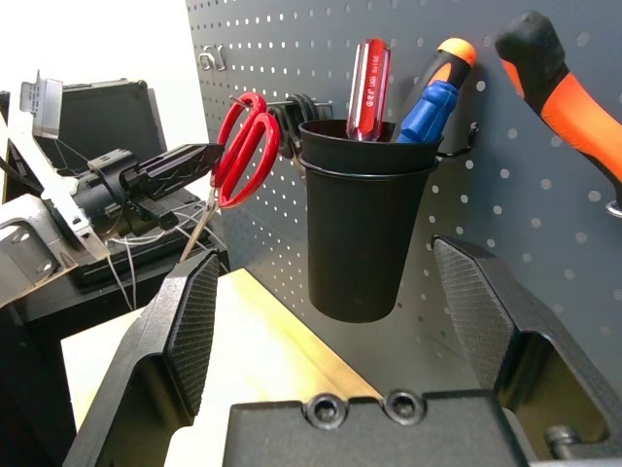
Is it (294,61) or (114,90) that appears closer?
(294,61)

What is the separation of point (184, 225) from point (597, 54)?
0.755m

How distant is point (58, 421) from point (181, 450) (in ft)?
1.490

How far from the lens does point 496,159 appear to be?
21.5cm

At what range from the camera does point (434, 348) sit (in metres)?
0.309

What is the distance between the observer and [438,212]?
26.0 centimetres

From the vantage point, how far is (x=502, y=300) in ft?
0.287

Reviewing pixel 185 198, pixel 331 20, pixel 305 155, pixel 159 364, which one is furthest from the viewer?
pixel 185 198

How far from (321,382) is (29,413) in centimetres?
50.7

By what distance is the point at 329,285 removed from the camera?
22.0 centimetres

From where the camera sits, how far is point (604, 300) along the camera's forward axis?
19.2cm

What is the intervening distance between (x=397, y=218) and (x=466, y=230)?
0.235 feet

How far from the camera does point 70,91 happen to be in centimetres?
101.4

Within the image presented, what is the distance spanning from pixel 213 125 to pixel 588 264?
0.455 metres

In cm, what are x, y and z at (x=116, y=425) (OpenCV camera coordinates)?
(-3.4, 3.4, 6.7)

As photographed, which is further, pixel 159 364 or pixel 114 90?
pixel 114 90

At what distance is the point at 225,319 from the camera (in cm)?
50.9

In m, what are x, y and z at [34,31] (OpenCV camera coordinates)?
(-0.723, -0.538, 1.006)

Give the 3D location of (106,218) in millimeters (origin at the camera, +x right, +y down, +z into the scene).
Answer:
(-136, -11, 259)

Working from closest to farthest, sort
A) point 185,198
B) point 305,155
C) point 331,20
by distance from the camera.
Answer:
point 305,155 < point 331,20 < point 185,198

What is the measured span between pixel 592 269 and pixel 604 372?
2.37 inches

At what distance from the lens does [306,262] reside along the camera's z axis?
436 millimetres

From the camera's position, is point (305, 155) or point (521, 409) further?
point (305, 155)
